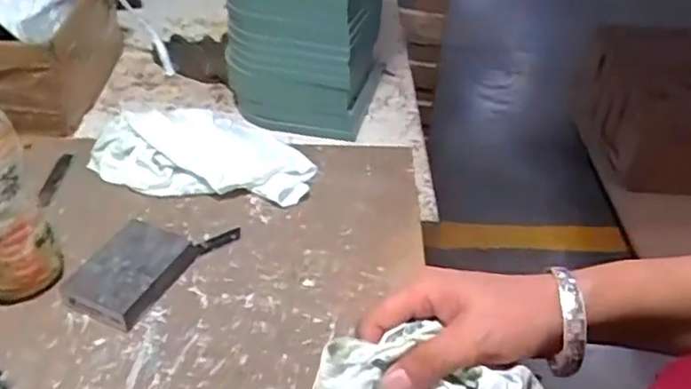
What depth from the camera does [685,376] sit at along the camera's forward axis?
265 millimetres

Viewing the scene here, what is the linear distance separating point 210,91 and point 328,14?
260mm

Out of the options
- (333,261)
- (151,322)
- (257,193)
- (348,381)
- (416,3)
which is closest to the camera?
(348,381)

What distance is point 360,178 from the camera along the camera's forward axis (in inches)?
28.93

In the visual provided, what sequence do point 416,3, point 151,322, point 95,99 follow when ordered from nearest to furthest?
point 151,322
point 95,99
point 416,3

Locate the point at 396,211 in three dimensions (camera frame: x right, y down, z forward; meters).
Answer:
(0.054, 0.018, 0.695)

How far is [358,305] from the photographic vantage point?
583mm

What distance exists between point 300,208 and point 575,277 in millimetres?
366

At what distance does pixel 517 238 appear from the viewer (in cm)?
189.7

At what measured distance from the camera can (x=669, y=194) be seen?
1939 mm

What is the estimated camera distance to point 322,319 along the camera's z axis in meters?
0.57

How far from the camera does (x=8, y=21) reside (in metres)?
0.86

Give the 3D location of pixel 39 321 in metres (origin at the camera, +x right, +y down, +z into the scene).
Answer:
(-0.264, 0.109, 0.563)

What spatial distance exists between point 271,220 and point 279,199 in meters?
0.03

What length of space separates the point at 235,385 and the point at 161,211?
0.779ft

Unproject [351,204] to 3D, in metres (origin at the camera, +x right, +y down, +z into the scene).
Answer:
(0.006, 0.011, 0.701)

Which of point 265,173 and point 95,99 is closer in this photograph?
point 265,173

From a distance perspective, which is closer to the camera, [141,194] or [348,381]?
[348,381]

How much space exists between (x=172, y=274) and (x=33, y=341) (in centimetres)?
12.4

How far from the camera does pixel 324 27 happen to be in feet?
2.42

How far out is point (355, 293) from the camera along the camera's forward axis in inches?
23.38

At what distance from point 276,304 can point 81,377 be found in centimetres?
16.9

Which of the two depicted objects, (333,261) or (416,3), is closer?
(333,261)
